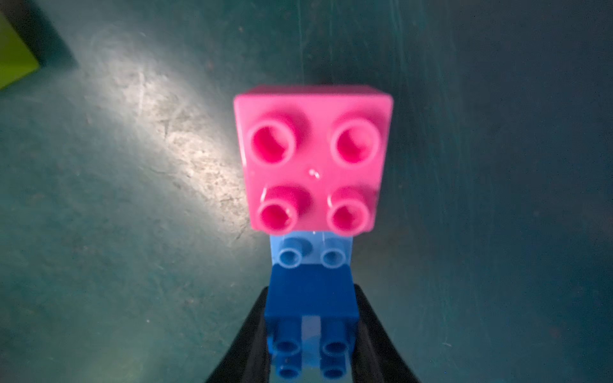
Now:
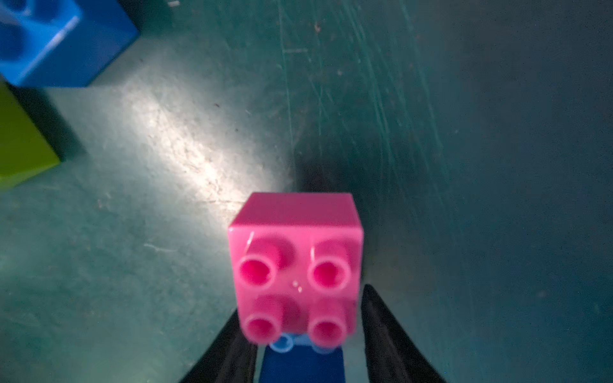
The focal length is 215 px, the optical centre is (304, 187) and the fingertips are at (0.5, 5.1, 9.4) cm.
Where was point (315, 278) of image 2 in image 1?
[338, 152]
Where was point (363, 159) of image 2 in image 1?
[375, 65]
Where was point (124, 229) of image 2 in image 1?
[118, 149]
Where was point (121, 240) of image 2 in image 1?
[114, 162]
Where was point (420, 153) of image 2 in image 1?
[433, 58]
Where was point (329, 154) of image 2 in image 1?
[339, 59]
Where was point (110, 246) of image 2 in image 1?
[102, 170]
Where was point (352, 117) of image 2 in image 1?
[366, 14]
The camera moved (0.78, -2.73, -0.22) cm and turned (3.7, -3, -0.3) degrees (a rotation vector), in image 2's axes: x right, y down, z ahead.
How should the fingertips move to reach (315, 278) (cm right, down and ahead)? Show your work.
Same point in image 1: (338, 152)
Lens distortion: small
Corrected for the turn = (338, 152) rotated by (-3.7, 3, 0.3) degrees = (349, 166)
Shift in y = 166 − 278 = -112 px
Pixels from centre = 166 − 187 = -21 px
Depth = (focal length × move down − pixels from centre × move ahead) ÷ shift = (215 × (-2.73) − (-21) × (-0.22)) ÷ (-112) = (-586.95 − 4.62) ÷ (-112) = -591.57 ÷ (-112) = 5.3 cm
Right of the camera = (x − centre x) × depth ÷ focal length = (315 − 304) × 5.3 ÷ 215 = 0.3 cm
Down from the camera = (y − centre y) × depth ÷ focal length = (278 − 187) × 5.3 ÷ 215 = 2.2 cm
From the fingertips = (right, down, depth) − fingertips = (0.3, 2.2, 5.3) − (0.5, 5.1, 9.4) = (-0.2, -2.9, -4.1) cm
Is that point where the fingertips would close? no
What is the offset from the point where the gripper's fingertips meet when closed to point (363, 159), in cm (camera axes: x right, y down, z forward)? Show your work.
Same point in image 1: (375, 65)
Lens distortion: small
Corrected for the turn = (375, 65) rotated by (-3.7, 3, 0.3) degrees = (386, 81)
Shift in y = 81 − 159 = -78 px
Pixels from centre = 81 − 187 = -106 px
Depth = (focal length × move down − pixels from centre × move ahead) ÷ shift = (215 × (-2.73) − (-106) × (-0.22)) ÷ (-78) = (-586.95 − 23.32) ÷ (-78) = -610.27 ÷ (-78) = 7.8 cm
Right of the camera = (x − centre x) × depth ÷ focal length = (363 − 304) × 7.8 ÷ 215 = 2.1 cm
Down from the camera = (y − centre y) × depth ÷ focal length = (159 − 187) × 7.8 ÷ 215 = -1.0 cm
From the fingertips = (right, down, depth) − fingertips = (2.1, -1.0, 7.8) − (0.5, 5.1, 9.4) = (1.6, -6.1, -1.6) cm
Is that point where the fingertips would close? no
